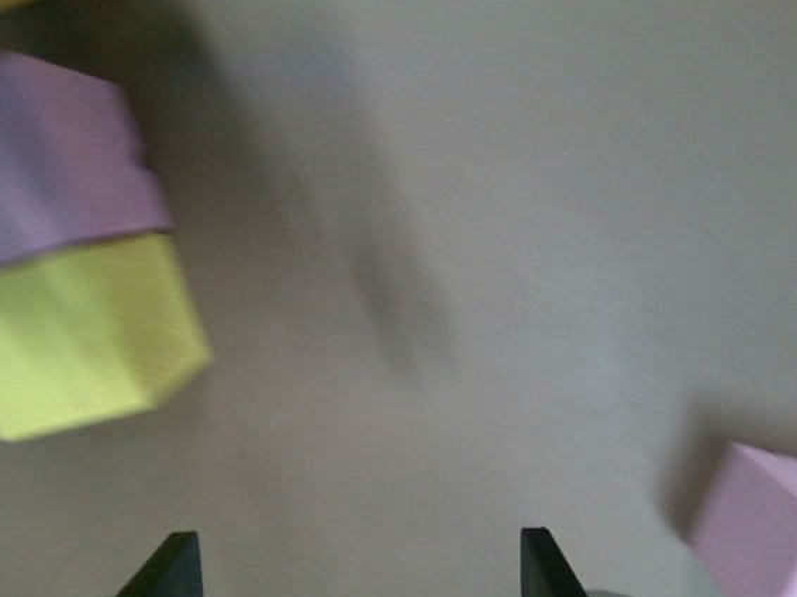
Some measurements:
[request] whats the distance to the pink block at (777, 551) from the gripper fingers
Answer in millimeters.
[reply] 171
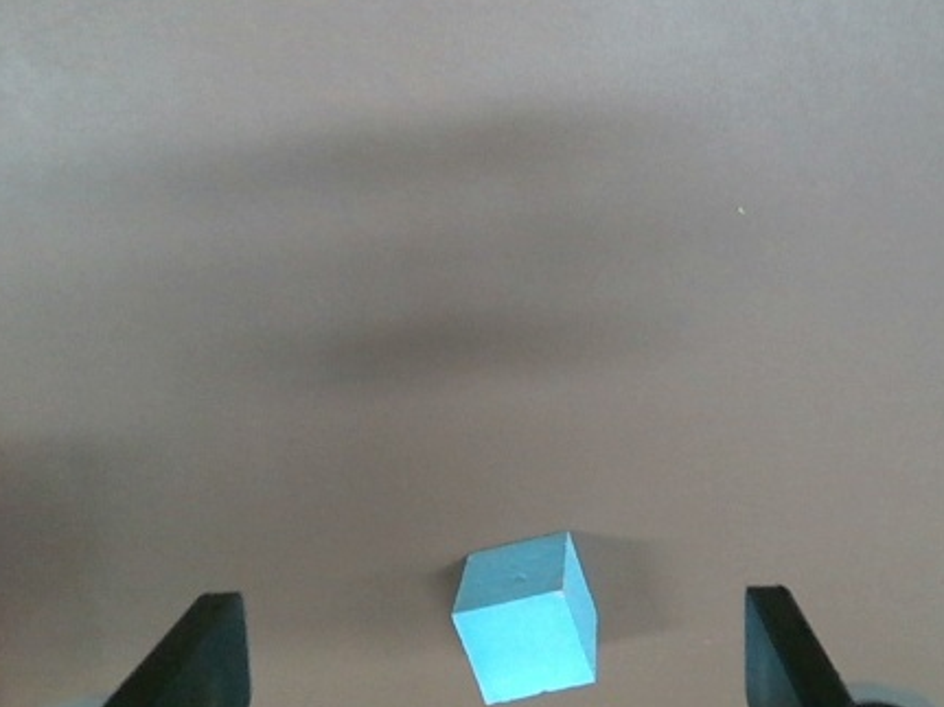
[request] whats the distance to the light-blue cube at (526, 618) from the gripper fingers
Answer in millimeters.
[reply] 293
